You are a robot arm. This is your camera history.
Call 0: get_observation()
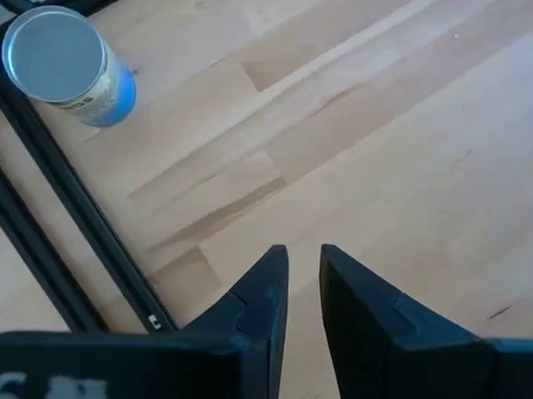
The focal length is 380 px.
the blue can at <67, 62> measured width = 6 cm
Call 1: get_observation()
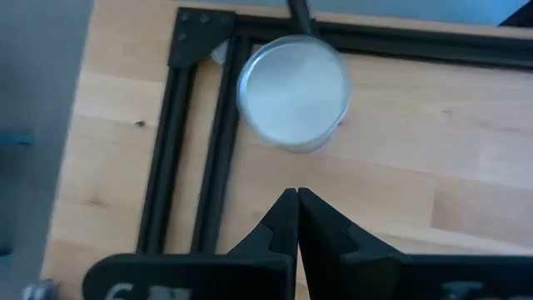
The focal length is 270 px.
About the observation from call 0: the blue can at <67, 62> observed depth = 26 cm
